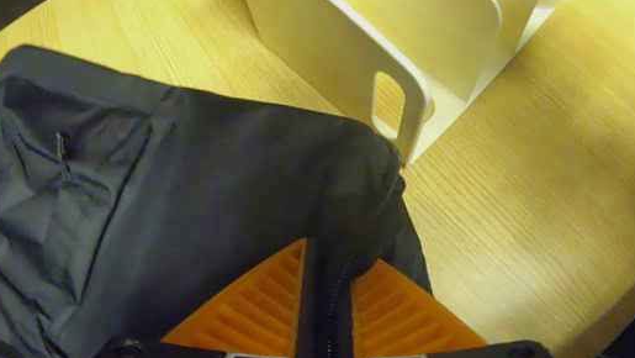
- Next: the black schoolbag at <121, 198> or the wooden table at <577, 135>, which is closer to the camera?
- the black schoolbag
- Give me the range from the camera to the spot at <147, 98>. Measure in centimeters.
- 30.0 cm
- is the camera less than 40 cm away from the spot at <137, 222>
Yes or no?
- yes
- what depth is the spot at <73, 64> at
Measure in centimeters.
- 30.1 cm
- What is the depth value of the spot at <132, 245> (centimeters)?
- 25.8 cm
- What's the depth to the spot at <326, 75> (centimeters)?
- 31.6 cm
